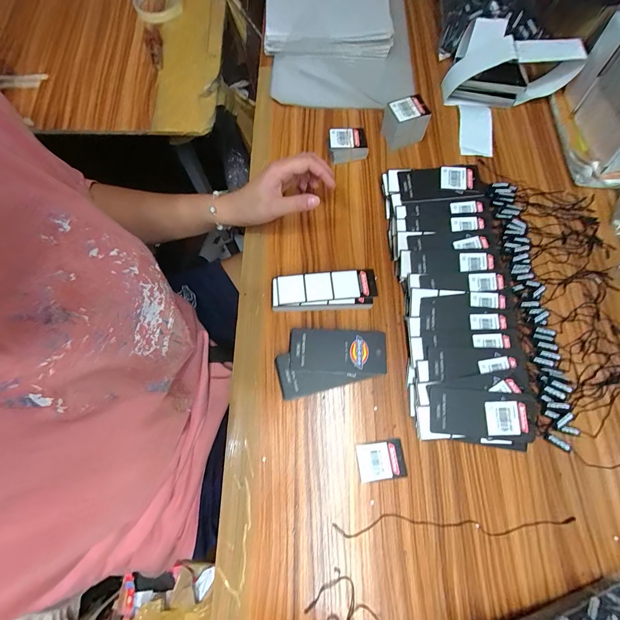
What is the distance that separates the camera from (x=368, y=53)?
514 millimetres

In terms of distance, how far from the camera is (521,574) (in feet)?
0.959

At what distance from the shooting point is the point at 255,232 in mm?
403

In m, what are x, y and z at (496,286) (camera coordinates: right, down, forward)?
(0.225, -0.028, 0.359)

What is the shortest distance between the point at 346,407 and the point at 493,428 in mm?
159

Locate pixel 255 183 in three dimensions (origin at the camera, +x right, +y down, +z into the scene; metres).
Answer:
(-0.064, -0.149, 0.351)

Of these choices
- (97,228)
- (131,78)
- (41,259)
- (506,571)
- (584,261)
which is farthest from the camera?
(131,78)

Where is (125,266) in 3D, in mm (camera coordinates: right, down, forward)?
(-153, -36, 246)

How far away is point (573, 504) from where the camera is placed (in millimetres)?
310

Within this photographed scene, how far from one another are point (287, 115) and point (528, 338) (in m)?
0.464

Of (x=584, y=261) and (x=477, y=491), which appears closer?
(x=477, y=491)

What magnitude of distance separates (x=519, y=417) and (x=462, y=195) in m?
0.280

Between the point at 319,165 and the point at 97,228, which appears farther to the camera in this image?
the point at 319,165

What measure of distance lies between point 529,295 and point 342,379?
0.876ft

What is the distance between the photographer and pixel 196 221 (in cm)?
37.5

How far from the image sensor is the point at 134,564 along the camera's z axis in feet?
1.091

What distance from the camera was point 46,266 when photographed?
7.74 inches

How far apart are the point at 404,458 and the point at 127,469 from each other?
0.858 feet

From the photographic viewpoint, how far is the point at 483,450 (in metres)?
0.324

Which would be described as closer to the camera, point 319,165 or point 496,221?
point 319,165

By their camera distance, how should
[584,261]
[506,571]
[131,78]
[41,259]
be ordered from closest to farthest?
[41,259], [506,571], [584,261], [131,78]

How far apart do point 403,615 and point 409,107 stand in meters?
0.583

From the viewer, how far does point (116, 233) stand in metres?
0.256
